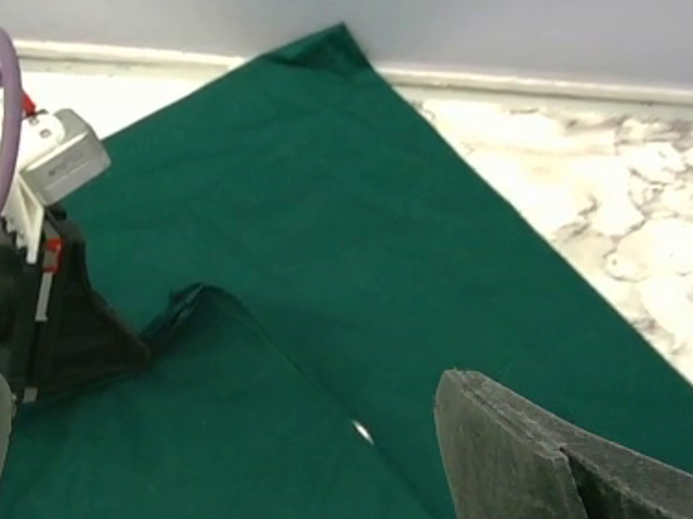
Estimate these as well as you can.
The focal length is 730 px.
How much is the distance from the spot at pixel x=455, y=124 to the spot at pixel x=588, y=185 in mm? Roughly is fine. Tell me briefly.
I'd say 114 mm.
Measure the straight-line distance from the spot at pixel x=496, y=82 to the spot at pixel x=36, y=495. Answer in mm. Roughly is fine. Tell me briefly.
Around 484 mm, point to point.
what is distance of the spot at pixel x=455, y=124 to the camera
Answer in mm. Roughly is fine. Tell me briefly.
Depth: 616 mm.
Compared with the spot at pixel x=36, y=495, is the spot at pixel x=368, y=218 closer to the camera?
no
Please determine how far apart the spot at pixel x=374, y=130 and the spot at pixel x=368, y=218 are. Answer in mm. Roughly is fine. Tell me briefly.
~88 mm
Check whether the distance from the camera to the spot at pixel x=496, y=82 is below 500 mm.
no
